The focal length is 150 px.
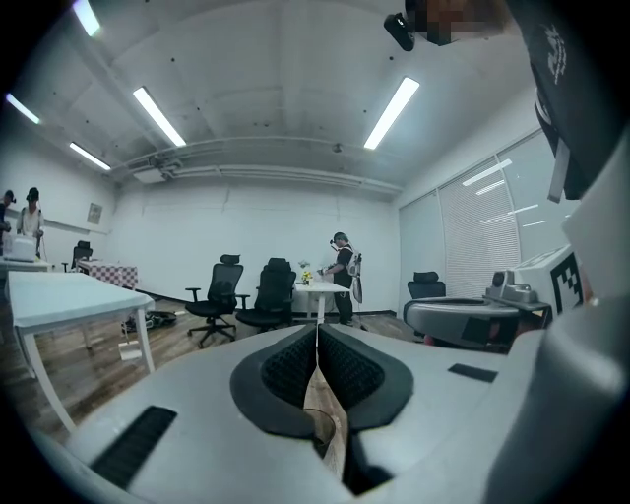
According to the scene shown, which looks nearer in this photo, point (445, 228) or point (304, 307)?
point (445, 228)

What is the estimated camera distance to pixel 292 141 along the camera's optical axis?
2.45 m

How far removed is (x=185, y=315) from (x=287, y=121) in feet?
12.82

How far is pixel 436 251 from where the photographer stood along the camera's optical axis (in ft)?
6.45

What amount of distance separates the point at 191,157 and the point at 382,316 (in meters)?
5.47

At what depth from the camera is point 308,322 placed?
240.6 centimetres

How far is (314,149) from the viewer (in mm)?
2462

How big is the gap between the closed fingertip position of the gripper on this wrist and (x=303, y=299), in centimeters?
280.2

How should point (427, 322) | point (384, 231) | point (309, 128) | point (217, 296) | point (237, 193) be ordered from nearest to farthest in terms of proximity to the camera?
point (427, 322) < point (217, 296) < point (309, 128) < point (237, 193) < point (384, 231)

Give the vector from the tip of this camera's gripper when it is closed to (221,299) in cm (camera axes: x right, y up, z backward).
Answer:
(-128.5, -60.3, -165.6)

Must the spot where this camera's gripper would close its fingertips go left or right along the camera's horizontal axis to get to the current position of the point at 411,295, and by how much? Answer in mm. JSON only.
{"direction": "right", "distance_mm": 1175}

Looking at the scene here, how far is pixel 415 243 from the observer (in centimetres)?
248.5

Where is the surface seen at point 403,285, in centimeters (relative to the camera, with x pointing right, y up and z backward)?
(179.7, -71.7, -278.3)

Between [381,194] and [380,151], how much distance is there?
1.24m

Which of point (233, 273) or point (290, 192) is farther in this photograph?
point (290, 192)

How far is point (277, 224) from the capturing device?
2869 mm

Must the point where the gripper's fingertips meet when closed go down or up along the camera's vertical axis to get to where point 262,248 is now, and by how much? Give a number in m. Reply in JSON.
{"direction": "up", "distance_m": 0.109}

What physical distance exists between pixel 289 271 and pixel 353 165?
107.50 inches

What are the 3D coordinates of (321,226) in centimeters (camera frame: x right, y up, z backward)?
(10.4, 50.0, -298.4)

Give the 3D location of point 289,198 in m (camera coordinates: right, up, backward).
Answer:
(-0.550, 1.109, -2.970)

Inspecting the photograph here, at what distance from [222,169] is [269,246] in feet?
5.73

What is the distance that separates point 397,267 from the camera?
304.8 cm

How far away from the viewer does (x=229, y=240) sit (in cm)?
269.3

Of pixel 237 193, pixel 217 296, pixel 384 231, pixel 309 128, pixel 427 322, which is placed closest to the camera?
pixel 427 322

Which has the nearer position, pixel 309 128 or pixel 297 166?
pixel 309 128

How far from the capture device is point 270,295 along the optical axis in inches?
71.32

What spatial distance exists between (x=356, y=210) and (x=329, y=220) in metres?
0.69
